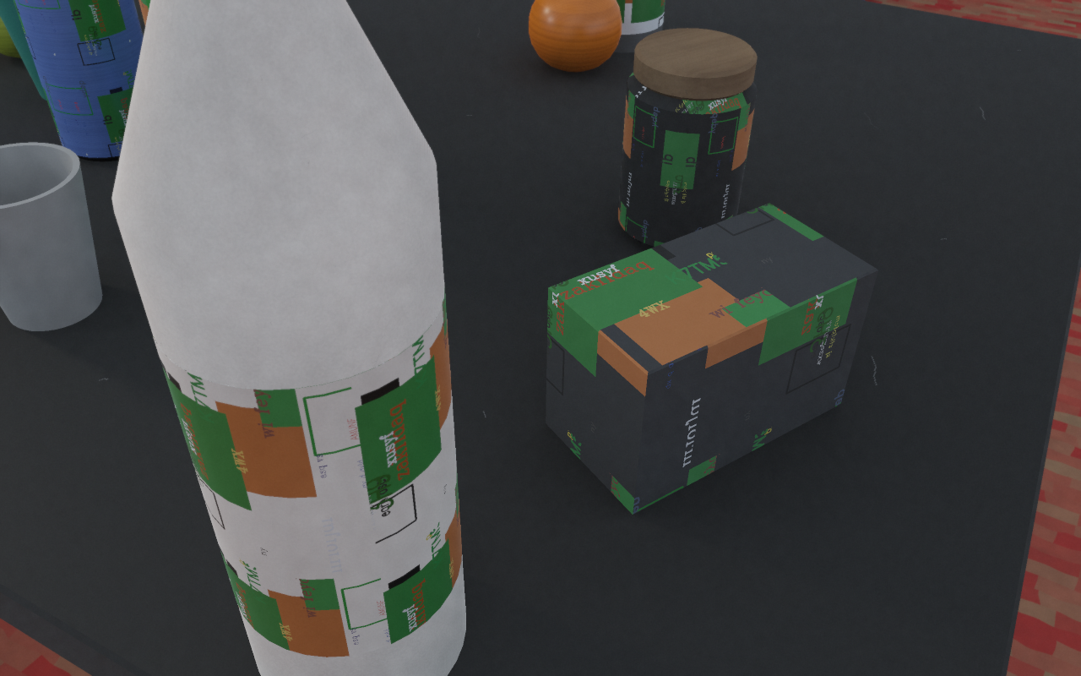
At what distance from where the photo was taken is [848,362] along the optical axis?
0.423 meters

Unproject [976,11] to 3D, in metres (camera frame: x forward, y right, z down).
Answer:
(3.152, 1.450, -1.085)

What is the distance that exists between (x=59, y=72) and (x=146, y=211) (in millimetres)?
445

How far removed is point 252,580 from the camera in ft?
0.905

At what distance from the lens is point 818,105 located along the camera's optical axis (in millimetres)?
692

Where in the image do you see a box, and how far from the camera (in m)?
(701, 350), 0.351 m

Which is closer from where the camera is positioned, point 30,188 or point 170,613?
point 170,613

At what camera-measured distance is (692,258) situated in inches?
15.65

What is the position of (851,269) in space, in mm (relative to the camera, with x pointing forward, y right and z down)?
(392, 129, -28)

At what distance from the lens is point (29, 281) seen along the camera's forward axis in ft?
1.493

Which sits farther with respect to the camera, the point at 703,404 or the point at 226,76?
the point at 703,404

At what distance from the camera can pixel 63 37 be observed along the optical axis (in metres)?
0.560

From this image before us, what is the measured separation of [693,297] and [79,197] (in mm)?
298

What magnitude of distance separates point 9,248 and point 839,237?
436 mm

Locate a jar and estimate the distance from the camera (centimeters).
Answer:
[685,133], 48.6 centimeters

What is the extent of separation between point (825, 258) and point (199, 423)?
266 mm

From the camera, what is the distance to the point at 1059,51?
0.775m

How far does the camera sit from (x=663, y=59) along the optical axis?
0.482 meters

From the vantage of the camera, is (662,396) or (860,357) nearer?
(662,396)
